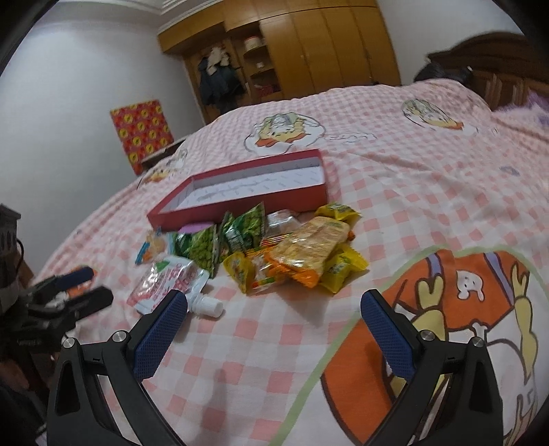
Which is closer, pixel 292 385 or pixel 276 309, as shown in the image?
pixel 292 385

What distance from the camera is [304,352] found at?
0.423 ft

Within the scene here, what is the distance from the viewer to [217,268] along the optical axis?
0.225 meters

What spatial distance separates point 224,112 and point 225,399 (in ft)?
11.463

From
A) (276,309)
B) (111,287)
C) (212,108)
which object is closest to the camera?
(276,309)

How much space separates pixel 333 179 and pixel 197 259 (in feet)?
0.731

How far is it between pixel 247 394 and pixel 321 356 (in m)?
0.057

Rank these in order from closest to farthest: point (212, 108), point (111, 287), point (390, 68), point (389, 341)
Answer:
1. point (389, 341)
2. point (111, 287)
3. point (390, 68)
4. point (212, 108)

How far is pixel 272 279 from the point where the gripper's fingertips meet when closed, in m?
0.049

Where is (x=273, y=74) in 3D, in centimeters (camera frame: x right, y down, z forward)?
(-2.6, -225.9, 246.2)

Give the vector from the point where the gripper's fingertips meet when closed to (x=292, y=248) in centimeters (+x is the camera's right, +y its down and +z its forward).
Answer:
(1.3, -2.2, 4.0)

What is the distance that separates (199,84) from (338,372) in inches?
149.45

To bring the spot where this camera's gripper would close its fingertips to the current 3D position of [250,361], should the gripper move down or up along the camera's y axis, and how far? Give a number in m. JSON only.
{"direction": "down", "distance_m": 0.056}

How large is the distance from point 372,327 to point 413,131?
0.564 metres

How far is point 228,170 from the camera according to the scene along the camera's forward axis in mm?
417

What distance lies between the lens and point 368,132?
49.2 cm

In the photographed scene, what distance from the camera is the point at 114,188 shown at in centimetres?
150.2

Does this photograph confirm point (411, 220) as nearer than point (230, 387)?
No

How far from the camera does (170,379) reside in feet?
0.395

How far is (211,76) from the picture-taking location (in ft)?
7.805

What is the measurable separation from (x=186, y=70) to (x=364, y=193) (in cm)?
380.8

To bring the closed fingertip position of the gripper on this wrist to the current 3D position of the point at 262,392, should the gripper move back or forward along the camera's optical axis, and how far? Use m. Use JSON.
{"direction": "back", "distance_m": 0.019}

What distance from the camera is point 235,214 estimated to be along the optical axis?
0.270 meters

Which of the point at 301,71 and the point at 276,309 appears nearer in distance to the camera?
the point at 276,309

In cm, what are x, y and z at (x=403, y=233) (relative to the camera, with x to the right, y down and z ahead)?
(12.6, 0.3, 18.0)

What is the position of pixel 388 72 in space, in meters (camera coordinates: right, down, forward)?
(1.446, -2.008, 1.830)

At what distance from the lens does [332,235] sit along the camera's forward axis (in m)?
0.182
